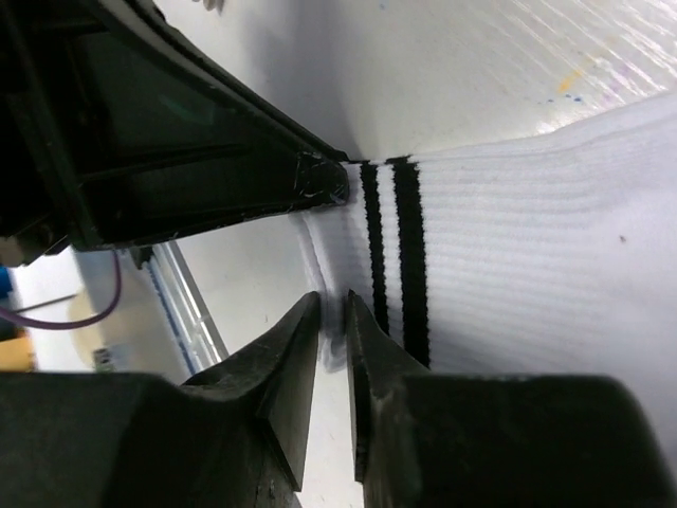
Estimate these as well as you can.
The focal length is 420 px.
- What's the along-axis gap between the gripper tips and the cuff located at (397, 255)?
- Around 0.01m.
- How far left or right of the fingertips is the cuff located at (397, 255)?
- Right 0.02m.
